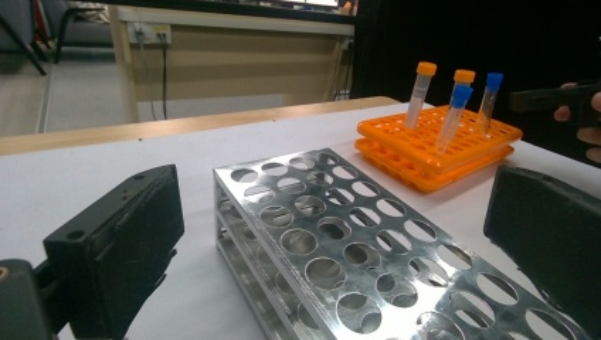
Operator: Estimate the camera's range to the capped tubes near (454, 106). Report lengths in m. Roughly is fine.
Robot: 0.31 m
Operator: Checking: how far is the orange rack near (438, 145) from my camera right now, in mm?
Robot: 333 mm
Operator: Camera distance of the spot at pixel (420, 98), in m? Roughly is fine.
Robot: 0.38 m
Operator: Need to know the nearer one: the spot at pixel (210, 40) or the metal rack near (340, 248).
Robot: the metal rack near (340, 248)
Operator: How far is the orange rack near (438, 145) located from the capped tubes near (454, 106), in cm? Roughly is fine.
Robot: 5 cm
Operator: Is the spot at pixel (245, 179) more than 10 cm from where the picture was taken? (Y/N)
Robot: Y
